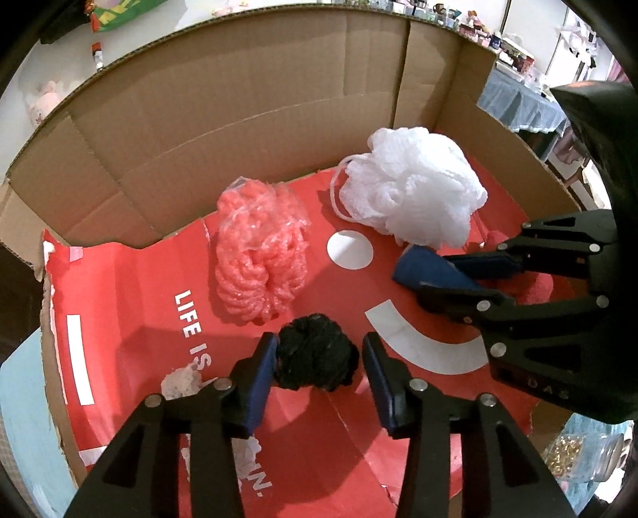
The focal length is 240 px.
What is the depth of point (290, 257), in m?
0.11
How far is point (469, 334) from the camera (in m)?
0.14
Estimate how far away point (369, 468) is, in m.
0.10
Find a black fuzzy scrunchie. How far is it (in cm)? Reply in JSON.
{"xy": [313, 356], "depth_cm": 10.5}
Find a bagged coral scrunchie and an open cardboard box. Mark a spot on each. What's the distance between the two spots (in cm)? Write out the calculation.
Bagged coral scrunchie: pixel (261, 250), depth ≈ 10.3 cm
Open cardboard box: pixel (247, 99), depth ≈ 11.1 cm
Offset in the image plane ≈ 9.4 cm
Depth offset = 11.1 − 10.3 = 0.8 cm
Straight-line distance = √(offset in the image plane² + depth offset²) = √(9.4² + 0.8²) = 9.4 cm
